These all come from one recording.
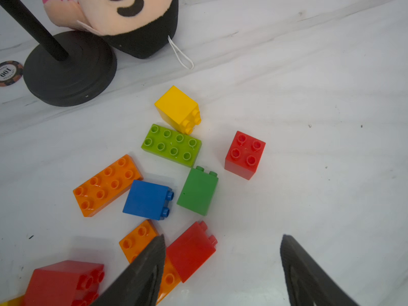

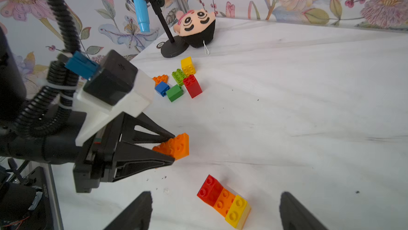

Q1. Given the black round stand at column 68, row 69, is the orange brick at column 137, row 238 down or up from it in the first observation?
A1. down

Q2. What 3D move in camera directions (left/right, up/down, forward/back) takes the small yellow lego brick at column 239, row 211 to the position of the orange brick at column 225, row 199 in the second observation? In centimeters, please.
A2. 1.6 cm to the left, 0.6 cm up, 1.5 cm forward

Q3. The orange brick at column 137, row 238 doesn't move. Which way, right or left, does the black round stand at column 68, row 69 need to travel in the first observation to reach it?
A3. right

